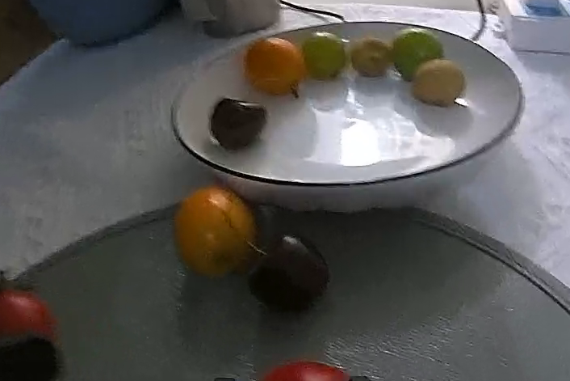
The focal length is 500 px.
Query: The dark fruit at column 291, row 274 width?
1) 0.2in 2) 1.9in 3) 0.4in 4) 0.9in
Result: 4) 0.9in
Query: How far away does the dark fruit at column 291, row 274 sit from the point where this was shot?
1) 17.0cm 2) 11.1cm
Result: 1) 17.0cm
